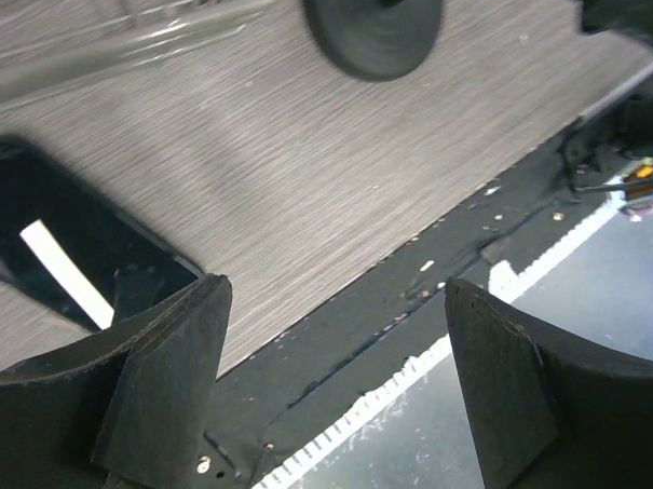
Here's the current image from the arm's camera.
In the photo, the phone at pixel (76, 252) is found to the left of the gripper.
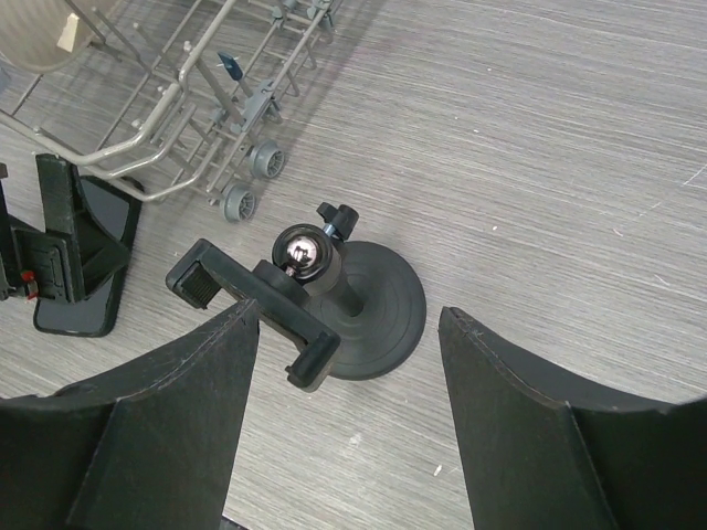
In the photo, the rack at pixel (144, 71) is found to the left of the gripper.
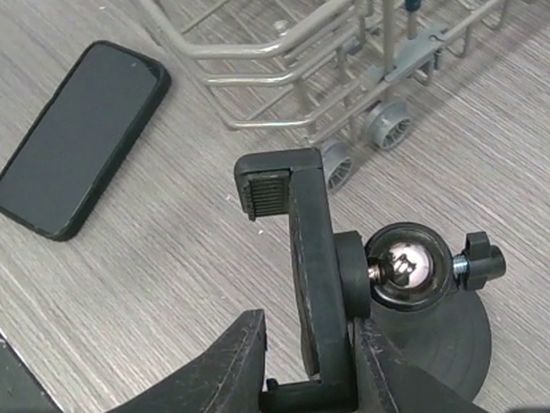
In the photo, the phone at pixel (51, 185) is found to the left of the gripper.
